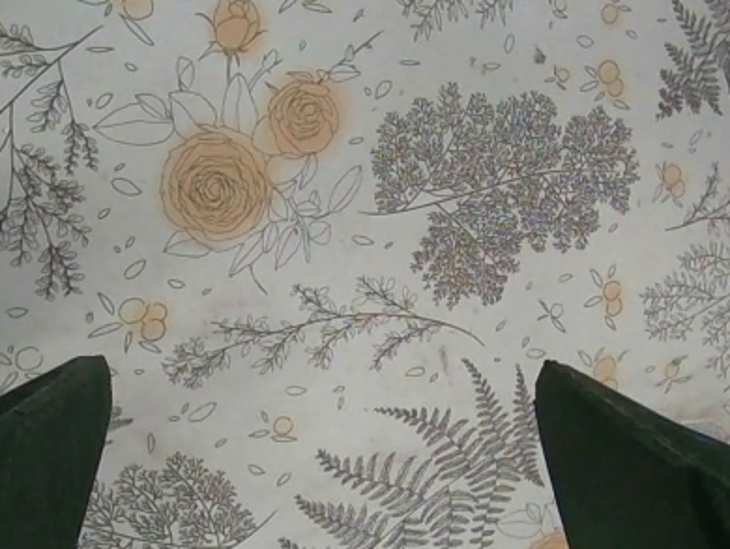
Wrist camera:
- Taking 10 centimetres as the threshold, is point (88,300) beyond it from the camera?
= yes
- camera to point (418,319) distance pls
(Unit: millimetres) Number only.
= 297
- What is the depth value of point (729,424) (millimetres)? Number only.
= 385
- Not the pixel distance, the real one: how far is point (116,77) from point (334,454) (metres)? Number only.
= 0.160
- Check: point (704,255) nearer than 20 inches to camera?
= yes
